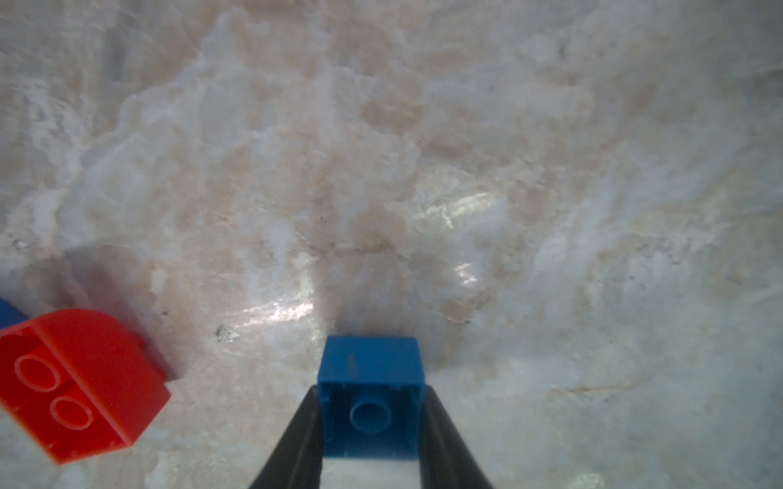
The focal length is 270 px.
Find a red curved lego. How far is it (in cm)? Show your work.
Position in the image: (107, 386)
Opposite edges: (59, 311), (101, 453)
Apparent span = √((101 - 59)² + (453 - 311)²) = 148 px
Actual span ≈ 5.0 cm
Distance from the camera = focal length · actual span / apparent span = 270 · 5.0 / 148 = 9.1 cm
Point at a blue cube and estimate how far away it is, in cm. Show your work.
Position in the image: (371, 374)
Opposite edges: (318, 396), (423, 398)
Apparent span = √((423 - 318)² + (398 - 396)²) = 105 px
Actual span ≈ 3.2 cm
Distance from the camera = focal length · actual span / apparent span = 270 · 3.2 / 105 = 8.2 cm
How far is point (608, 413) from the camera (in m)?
0.11
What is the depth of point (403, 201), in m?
0.09
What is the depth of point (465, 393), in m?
0.11
